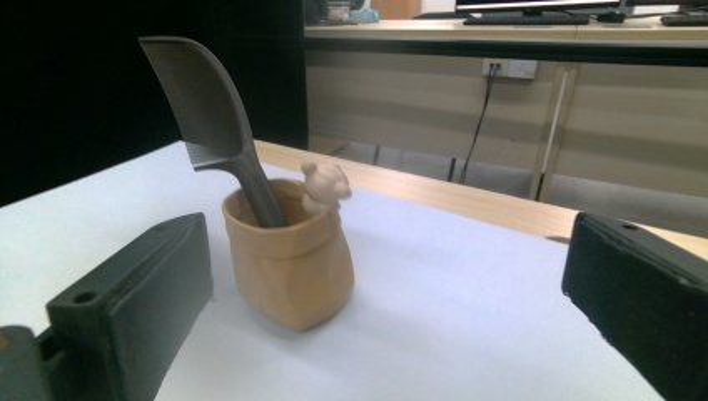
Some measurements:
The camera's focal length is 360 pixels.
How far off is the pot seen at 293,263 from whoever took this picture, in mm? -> 215 millimetres
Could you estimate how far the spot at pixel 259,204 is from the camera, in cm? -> 24.3 centimetres
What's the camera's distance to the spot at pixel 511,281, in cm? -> 27.1 centimetres
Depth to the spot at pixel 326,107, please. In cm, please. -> 175.3 centimetres
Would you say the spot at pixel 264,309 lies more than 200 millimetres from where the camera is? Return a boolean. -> True
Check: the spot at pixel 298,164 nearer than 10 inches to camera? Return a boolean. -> False
